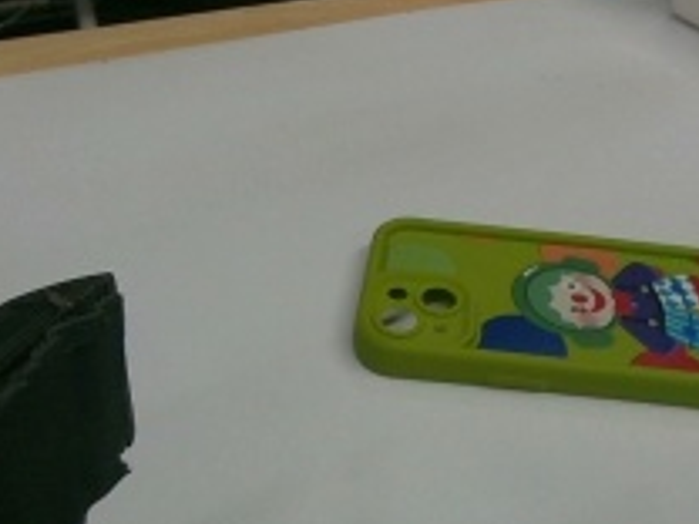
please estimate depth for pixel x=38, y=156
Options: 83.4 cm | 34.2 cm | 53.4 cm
34.2 cm
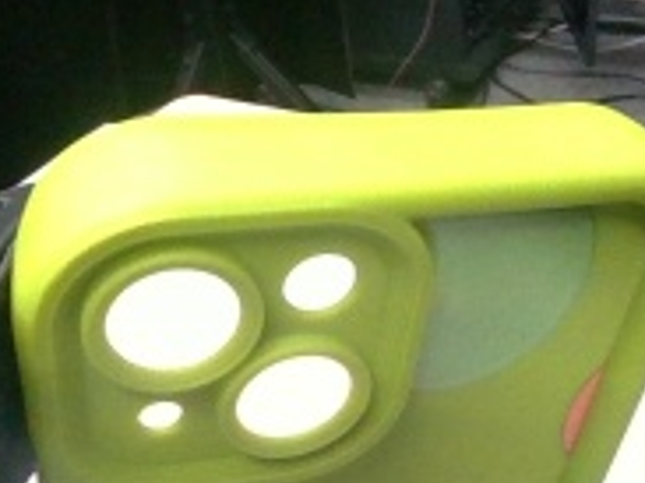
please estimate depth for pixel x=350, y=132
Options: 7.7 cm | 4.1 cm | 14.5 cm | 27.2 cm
7.7 cm
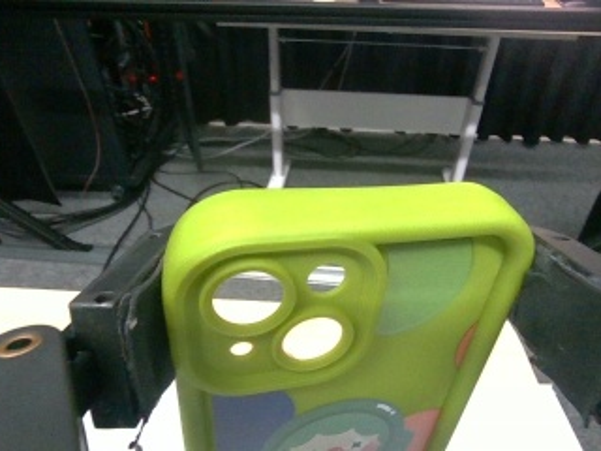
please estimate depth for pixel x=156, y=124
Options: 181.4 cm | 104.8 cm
181.4 cm
